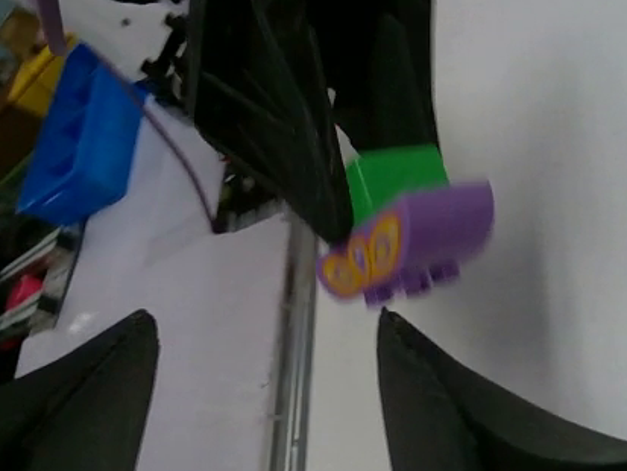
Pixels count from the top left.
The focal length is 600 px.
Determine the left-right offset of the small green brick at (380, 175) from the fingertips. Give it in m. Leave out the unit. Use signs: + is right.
0.033

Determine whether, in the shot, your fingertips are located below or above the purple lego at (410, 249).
below

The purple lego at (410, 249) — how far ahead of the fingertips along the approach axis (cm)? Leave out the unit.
2.5

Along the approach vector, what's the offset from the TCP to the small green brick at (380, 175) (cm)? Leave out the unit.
5.3

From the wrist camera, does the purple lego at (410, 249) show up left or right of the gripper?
right

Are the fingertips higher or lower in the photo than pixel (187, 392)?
higher

